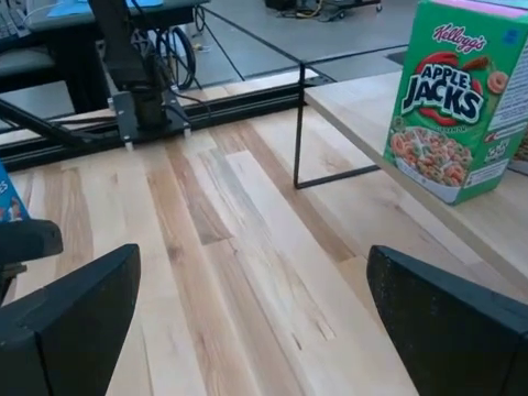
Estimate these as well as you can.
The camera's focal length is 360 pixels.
To bring the fingertips to the box at (488, 45), the gripper must move 14 cm to the right, 7 cm up and 12 cm forward.
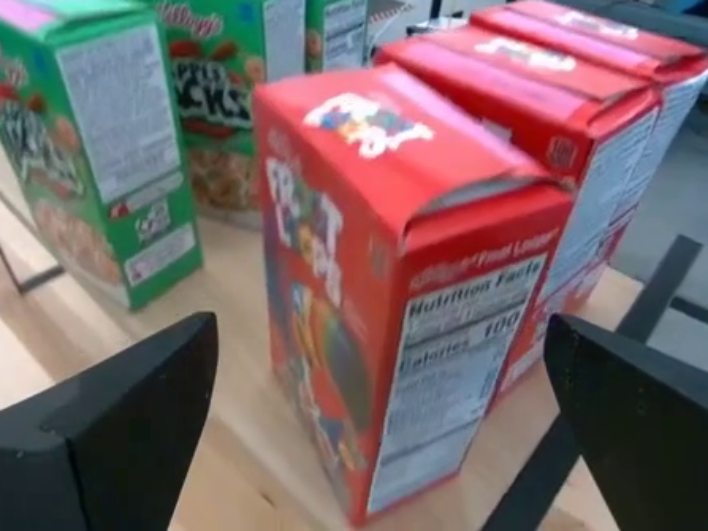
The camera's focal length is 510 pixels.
To bring the fingertips to the green box at (57, 40), the gripper must move 10 cm to the left, 6 cm up and 7 cm forward.
